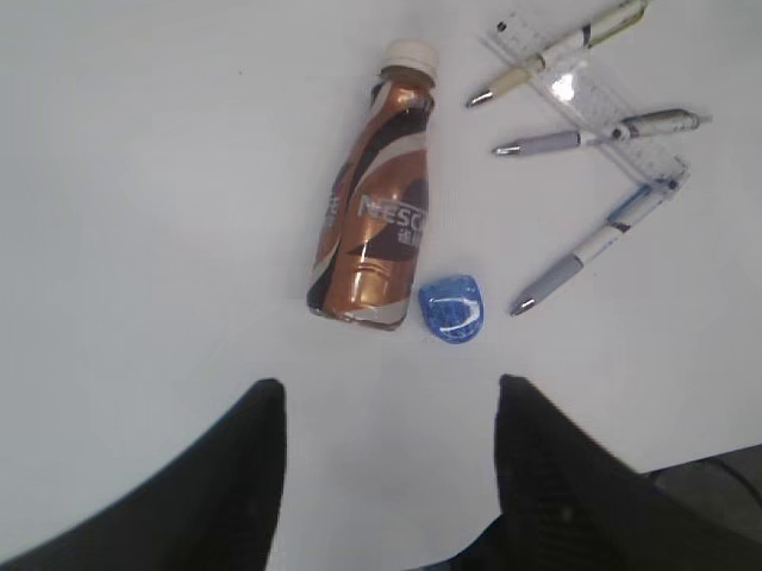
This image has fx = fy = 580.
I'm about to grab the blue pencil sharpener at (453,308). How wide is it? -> 3.7 cm
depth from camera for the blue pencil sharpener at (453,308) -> 35.6 cm
